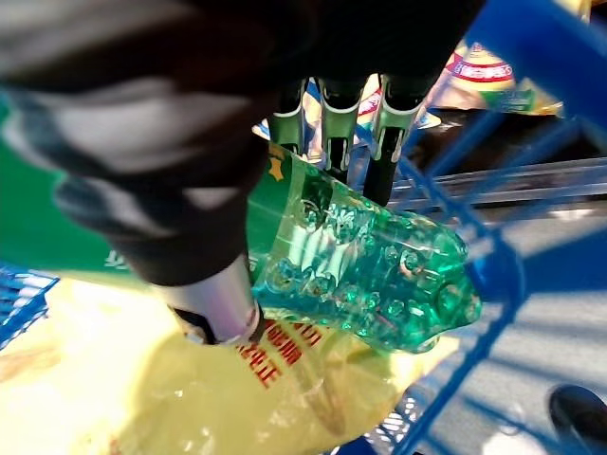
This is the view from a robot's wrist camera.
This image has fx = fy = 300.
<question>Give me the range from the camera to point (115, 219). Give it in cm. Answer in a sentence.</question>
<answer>Point (115, 219) is at a depth of 5.5 cm.</answer>
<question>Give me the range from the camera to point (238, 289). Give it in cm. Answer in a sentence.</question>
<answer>Point (238, 289) is at a depth of 7.6 cm.</answer>
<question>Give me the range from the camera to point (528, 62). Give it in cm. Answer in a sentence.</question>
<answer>Point (528, 62) is at a depth of 14.8 cm.</answer>
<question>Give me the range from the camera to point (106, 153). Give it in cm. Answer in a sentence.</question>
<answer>Point (106, 153) is at a depth of 4.6 cm.</answer>
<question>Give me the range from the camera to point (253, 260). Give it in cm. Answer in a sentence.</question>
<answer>Point (253, 260) is at a depth of 10.2 cm.</answer>
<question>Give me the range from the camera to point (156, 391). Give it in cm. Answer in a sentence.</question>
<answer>Point (156, 391) is at a depth of 14.6 cm.</answer>
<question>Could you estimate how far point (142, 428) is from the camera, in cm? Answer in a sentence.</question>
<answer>The camera is separated from point (142, 428) by 14.1 cm.</answer>
